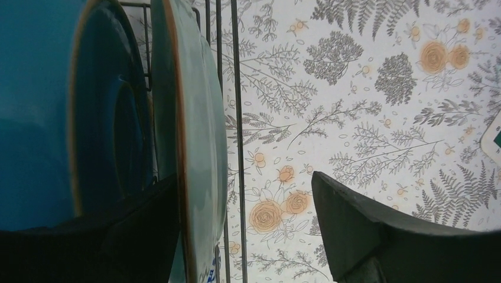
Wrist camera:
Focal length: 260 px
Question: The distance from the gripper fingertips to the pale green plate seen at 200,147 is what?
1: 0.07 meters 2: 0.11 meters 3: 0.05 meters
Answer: 3

